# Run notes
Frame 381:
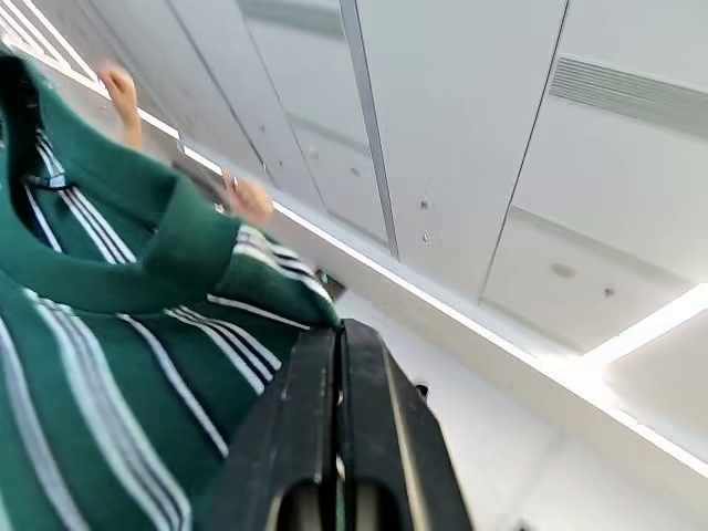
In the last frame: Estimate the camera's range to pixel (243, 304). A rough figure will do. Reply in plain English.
Pixel (243, 304) lies at roughly 102 mm from the camera.
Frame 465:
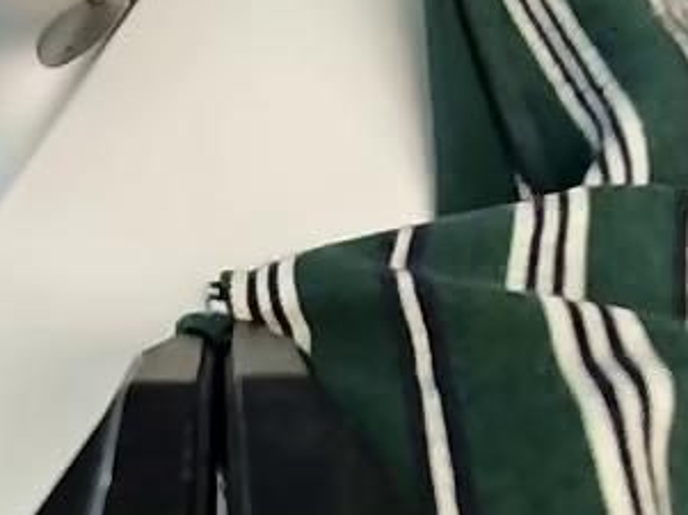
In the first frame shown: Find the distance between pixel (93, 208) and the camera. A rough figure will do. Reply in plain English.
Pixel (93, 208) lies at roughly 137 mm from the camera.
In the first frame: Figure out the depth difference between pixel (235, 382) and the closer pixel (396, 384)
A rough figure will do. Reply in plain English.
Along the optical axis, pixel (235, 382) is offset behind pixel (396, 384) by 36 mm.
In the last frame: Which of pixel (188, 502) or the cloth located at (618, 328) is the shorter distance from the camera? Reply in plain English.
Comparing pixel (188, 502) with the cloth located at (618, 328), the nearer to the camera is pixel (188, 502).
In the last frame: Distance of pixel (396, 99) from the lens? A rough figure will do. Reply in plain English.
The distance between the lens and pixel (396, 99) is 143 mm.
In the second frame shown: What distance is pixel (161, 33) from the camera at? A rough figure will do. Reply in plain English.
From the lens, pixel (161, 33) is about 145 mm away.
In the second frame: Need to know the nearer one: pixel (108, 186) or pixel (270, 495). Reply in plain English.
Of pixel (108, 186) and pixel (270, 495), the shallower in depth is pixel (270, 495).
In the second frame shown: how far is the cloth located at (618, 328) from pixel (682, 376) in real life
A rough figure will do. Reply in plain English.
The real-world distance between pixel (682, 376) and the cloth located at (618, 328) is approximately 10 mm.
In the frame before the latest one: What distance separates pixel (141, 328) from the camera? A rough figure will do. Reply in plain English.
Relative to the camera, pixel (141, 328) sits at a depth of 111 mm.
